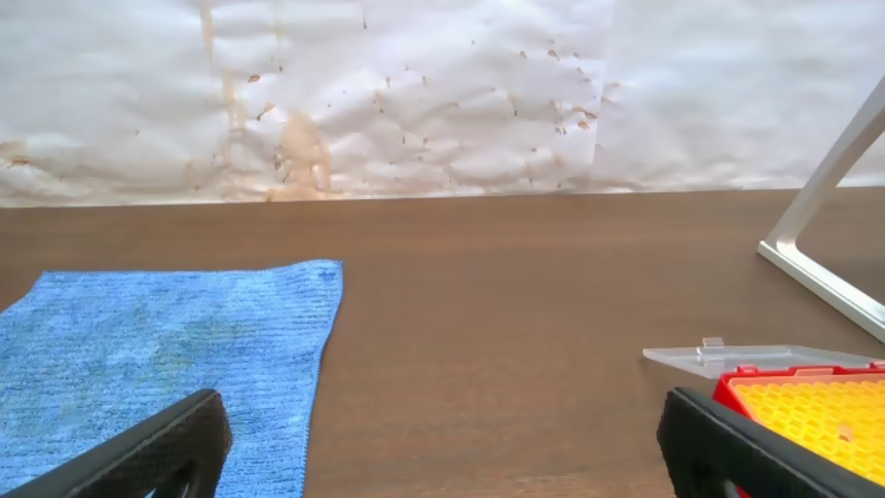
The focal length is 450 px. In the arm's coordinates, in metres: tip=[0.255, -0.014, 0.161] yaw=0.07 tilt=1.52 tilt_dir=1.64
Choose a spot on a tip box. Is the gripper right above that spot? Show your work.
Tip box: at (816, 407)
Where the gripper would land: below the picture
Gap right in the picture ≈ 0.193 m
Gap up in the picture ≈ 0.108 m
Picture right, in the arm's axes = (cos(yaw), sin(yaw)) = (cos(0.07), sin(0.07)) = (0.998, 0.070)
Picture up, in the arm's axes = (-sin(yaw), cos(yaw)) = (-0.070, 0.998)
Move = gap right × picture right + gap up × picture up = 0.193 × (0.998, 0.070) + 0.108 × (-0.070, 0.998) = (0.185, 0.121) m
Target = tip + move = (0.255, -0.014) + (0.185, 0.121) = (0.440, 0.107) m
Distance to move = √(0.185² + 0.121²) = 0.221 m
Lined up (within 0.02 m)? 0.221 ≥ 0.02, so no
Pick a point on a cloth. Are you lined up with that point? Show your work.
Cloth: at (138, 361)
Where the gripper would land: below the picture
Gap right in the picture ≈ -0.236 m
Gap up in the picture ≈ 0.173 m
Picture right, in the arm's axes = (cos(yaw), sin(yaw)) = (cos(0.07), sin(0.07)) = (0.998, 0.070)
Picture up, in the arm's axes = (-sin(yaw), cos(yaw)) = (-0.070, 0.998)
Move = gap right × picture right + gap up × picture up = -0.236 × (0.998, 0.070) + 0.173 × (-0.070, 0.998) = (-0.248, 0.156) m
Target = tip + move = (0.255, -0.014) + (-0.248, 0.156) = (0.007, 0.142) m
Distance to move = √((-0.248)² + 0.156²) = 0.293 m
Lined up (within 0.02 m)? 0.293 ≥ 0.02, so no
